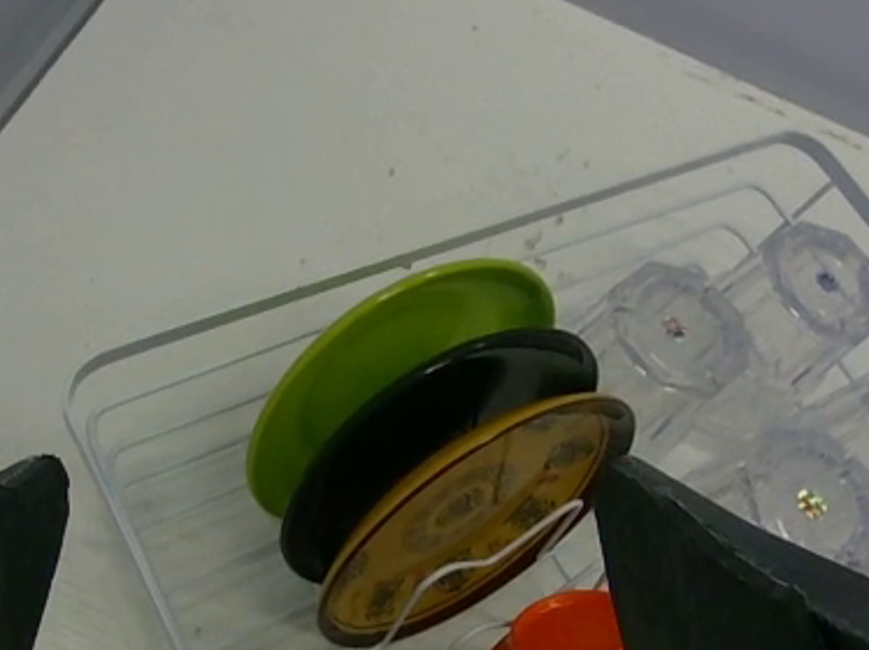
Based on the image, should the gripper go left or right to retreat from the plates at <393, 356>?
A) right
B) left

B)

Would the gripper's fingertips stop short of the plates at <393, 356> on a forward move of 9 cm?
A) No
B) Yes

B)

